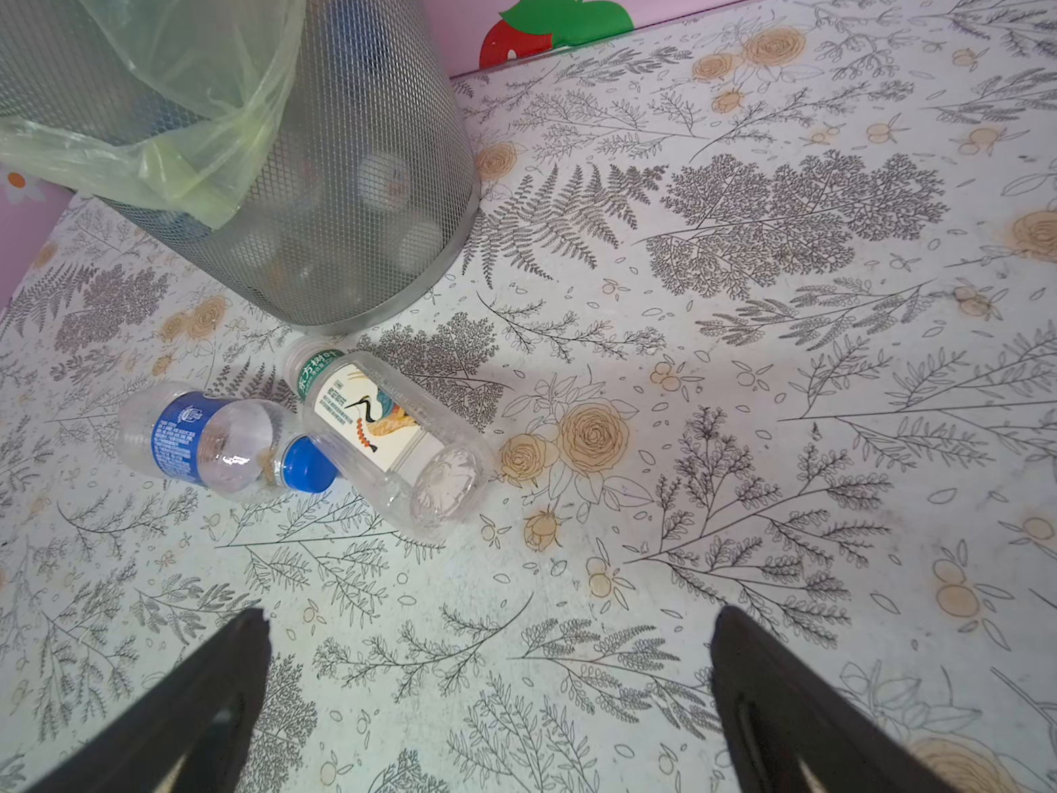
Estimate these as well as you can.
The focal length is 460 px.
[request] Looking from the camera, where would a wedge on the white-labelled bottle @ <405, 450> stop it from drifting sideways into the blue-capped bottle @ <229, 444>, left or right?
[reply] left
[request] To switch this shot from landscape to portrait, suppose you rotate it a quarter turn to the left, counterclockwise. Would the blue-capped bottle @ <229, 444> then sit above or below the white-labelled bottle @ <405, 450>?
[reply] below
